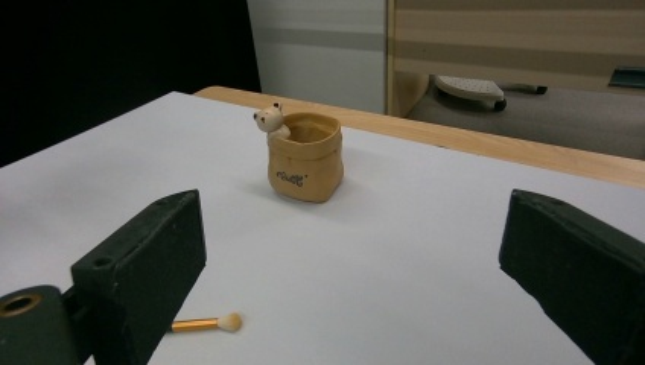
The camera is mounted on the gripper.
1. need width of the tan bag-shaped cup @ (305, 160)
I need it in m. Leave out the unit.
0.075
2. What's the depth of the tan bag-shaped cup @ (305, 160) in this frame, in m? Leave out the unit.
0.326
